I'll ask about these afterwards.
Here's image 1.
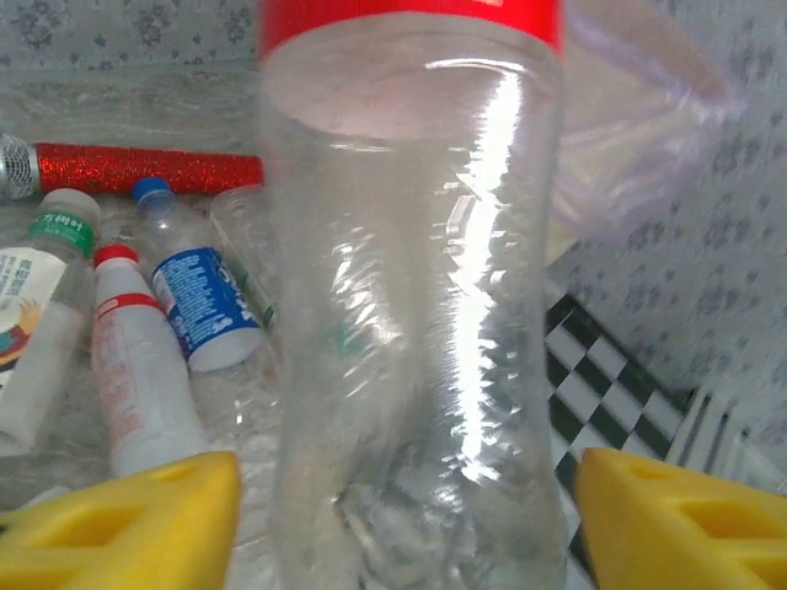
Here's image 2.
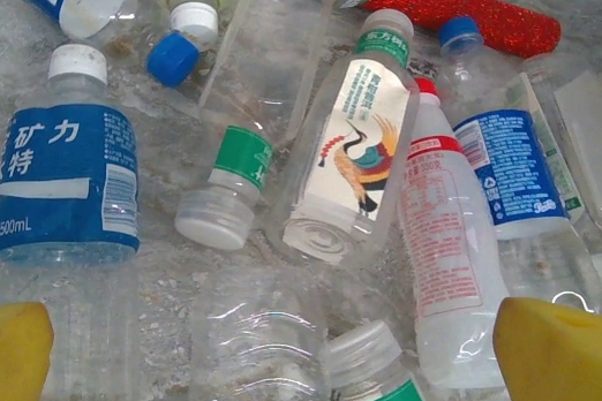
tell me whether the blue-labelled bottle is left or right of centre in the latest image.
Left.

